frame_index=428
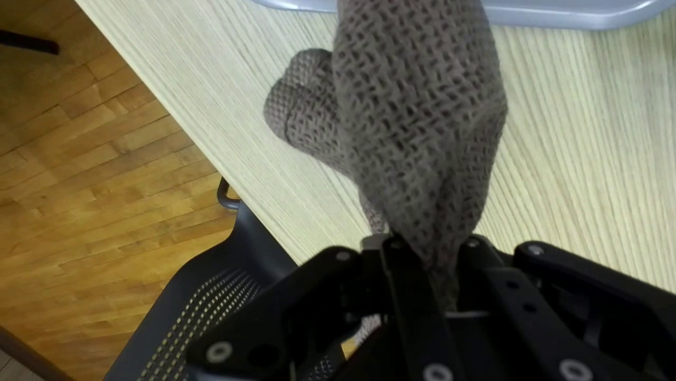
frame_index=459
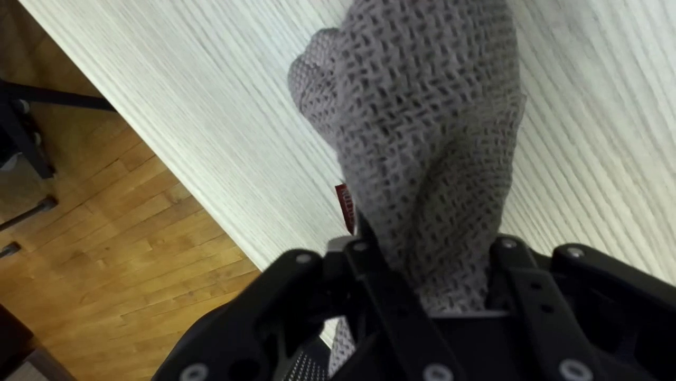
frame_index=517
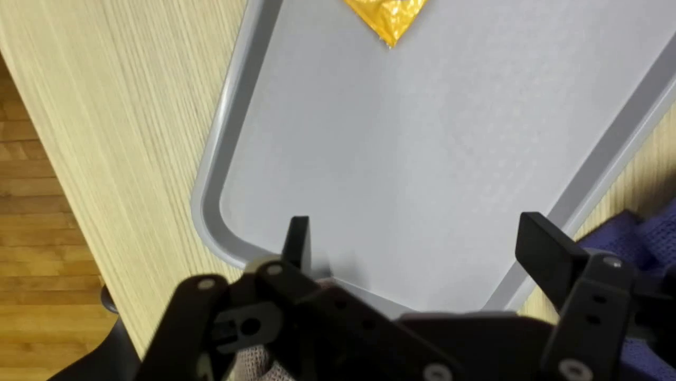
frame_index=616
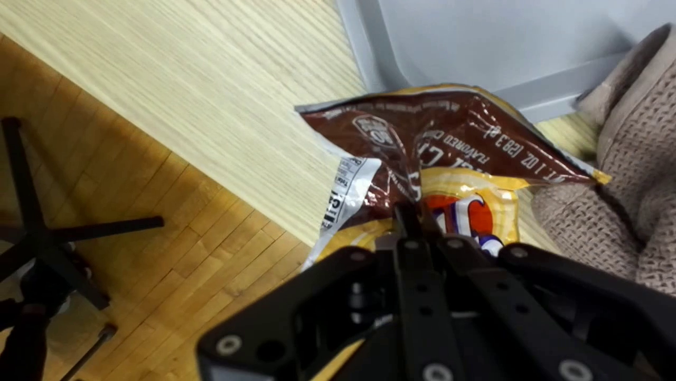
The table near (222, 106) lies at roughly twenty-six centimetres from the camera.
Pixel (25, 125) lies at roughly one hundred eighteen centimetres from the camera.
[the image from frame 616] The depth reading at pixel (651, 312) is nine centimetres.
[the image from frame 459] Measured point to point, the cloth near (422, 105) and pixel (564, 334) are eight centimetres apart.
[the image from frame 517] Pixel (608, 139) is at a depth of thirty centimetres.
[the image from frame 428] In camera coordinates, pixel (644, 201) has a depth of thirty-one centimetres.
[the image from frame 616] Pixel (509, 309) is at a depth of nine centimetres.
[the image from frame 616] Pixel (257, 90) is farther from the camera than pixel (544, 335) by seventeen centimetres.
